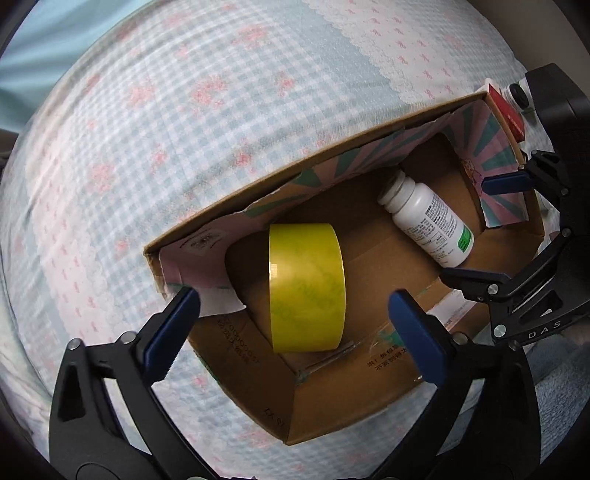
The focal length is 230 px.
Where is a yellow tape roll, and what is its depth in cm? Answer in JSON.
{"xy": [295, 284], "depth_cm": 12.8}
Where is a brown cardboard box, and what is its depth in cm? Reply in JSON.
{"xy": [355, 385], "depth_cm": 14.8}
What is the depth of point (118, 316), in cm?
20.0
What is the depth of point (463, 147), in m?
0.198
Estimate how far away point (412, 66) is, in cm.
22.0
